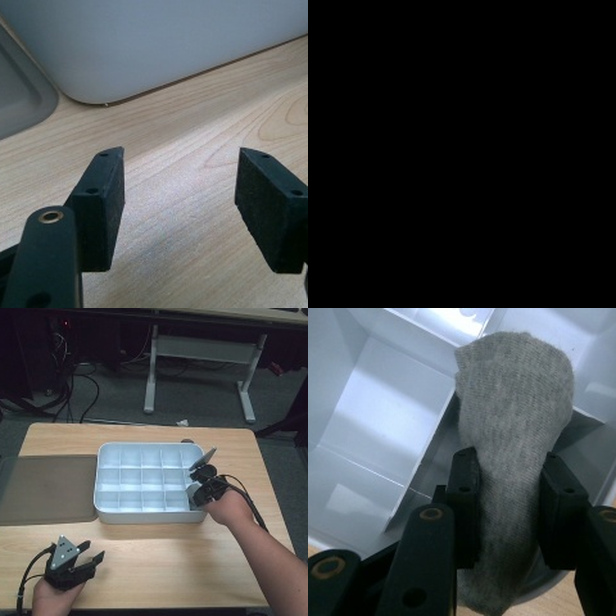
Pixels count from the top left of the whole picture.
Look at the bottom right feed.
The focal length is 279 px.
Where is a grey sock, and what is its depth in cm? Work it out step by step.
Pixel: (511, 429)
Endpoints: (514, 333), (514, 597)
Apparent size = 597 - 333 = 264 px
Real size ≈ 8.2 cm
Depth = focal length × real size / apparent size = 279 × 8.2 / 264 = 8.7 cm
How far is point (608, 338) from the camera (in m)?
0.14
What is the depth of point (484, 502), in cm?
8.8
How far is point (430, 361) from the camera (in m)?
0.14
